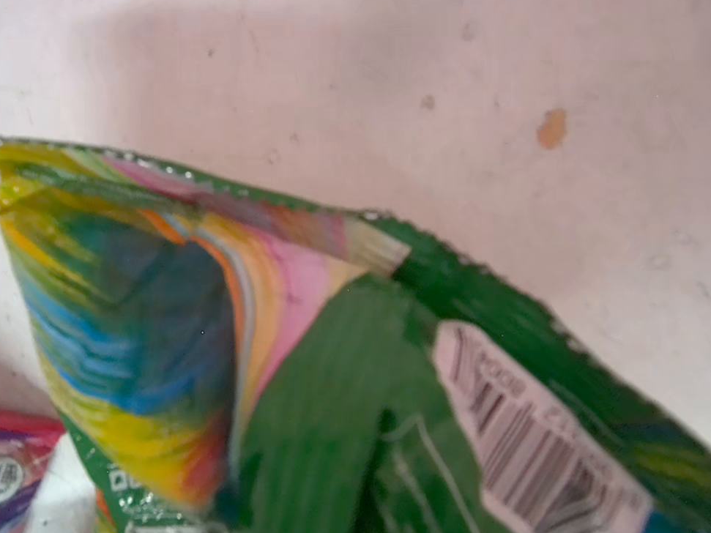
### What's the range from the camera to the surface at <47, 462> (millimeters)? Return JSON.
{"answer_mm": 111}

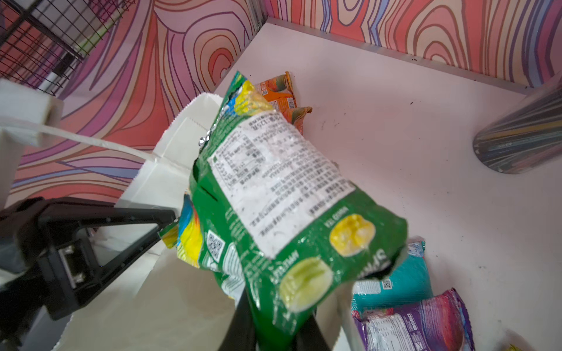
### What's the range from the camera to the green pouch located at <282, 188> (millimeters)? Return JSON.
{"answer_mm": 71}

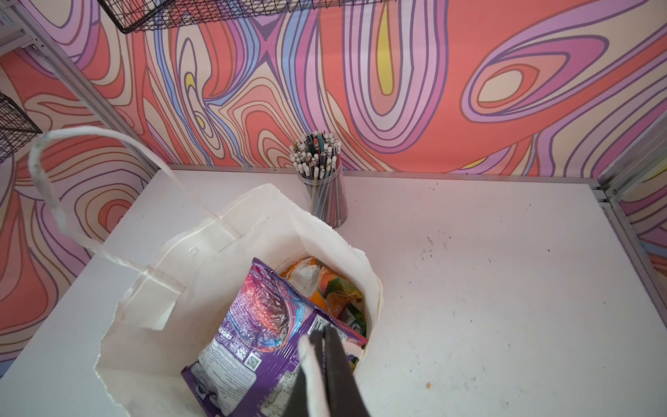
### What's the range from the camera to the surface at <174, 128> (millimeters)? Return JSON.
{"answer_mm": 669}

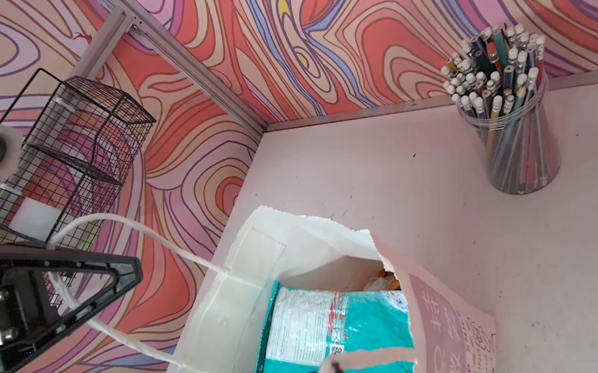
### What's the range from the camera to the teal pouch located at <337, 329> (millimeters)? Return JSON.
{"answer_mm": 273}

